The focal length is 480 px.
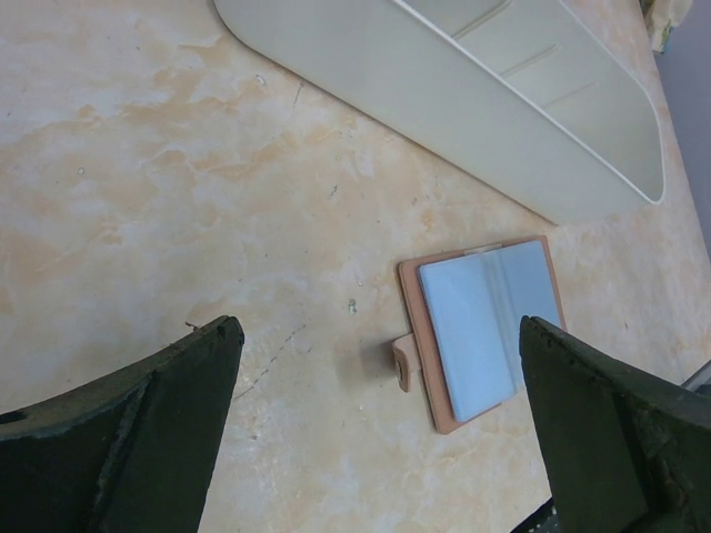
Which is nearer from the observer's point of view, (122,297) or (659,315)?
(122,297)

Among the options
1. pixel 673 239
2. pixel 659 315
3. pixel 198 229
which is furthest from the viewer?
pixel 673 239

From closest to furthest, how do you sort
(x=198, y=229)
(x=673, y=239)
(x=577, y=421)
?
(x=577, y=421) < (x=198, y=229) < (x=673, y=239)

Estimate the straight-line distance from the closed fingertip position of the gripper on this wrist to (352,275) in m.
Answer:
0.117

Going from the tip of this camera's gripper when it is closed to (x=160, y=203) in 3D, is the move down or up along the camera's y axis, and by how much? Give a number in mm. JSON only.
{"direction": "up", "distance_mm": 47}

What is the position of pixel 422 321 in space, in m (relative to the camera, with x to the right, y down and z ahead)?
(0.040, 0.033, 0.283)

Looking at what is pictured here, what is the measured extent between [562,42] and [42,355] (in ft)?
1.185

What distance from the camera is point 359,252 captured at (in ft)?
0.890

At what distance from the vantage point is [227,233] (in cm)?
22.8

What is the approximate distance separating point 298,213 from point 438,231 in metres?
0.104

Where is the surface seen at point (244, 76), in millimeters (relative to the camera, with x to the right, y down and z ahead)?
(-57, -98, 250)

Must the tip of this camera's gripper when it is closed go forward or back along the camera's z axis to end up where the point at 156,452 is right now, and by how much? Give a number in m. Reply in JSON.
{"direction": "back", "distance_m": 0.054}

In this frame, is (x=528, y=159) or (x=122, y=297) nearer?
(x=122, y=297)

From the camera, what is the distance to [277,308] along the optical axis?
236mm

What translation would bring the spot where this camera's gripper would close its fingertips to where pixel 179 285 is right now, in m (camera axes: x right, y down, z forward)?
(-0.083, -0.011, 0.062)

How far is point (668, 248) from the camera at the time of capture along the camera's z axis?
536 millimetres

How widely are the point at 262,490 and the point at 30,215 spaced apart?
0.480ft

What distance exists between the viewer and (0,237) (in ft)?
0.582

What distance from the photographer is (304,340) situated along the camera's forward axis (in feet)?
0.791

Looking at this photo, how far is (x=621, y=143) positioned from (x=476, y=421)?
0.862 feet

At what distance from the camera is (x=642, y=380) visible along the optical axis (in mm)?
91

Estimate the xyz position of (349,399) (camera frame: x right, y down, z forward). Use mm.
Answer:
(-3, 69, 249)

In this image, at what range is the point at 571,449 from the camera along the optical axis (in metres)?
0.106

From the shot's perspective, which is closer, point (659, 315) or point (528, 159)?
point (528, 159)

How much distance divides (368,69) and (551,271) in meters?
0.221

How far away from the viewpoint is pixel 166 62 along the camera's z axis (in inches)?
8.89

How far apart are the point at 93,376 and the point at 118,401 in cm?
11.9
